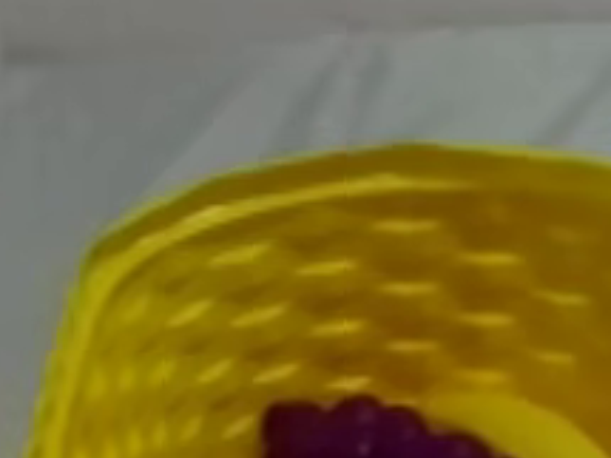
farther from camera: the spot at (461,35) than the spot at (98,260)? Yes
farther from camera: the spot at (345,98) than the basket seen at (149,402)? Yes
The spot at (109,285) closer than 24 in to the lens? Yes
